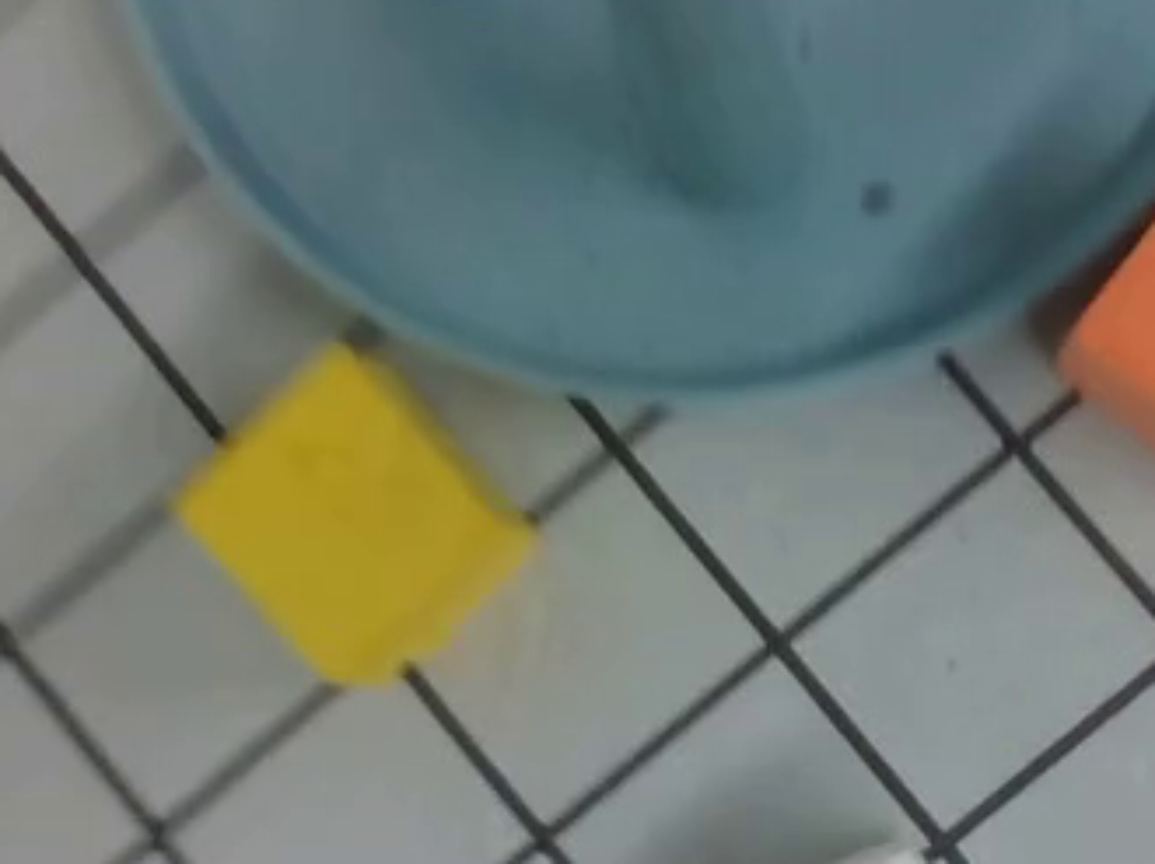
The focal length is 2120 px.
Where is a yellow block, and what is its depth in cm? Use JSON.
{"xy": [365, 536], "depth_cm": 30.5}
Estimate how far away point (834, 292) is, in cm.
33.0
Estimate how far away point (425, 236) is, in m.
0.340
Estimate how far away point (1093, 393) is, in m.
0.320
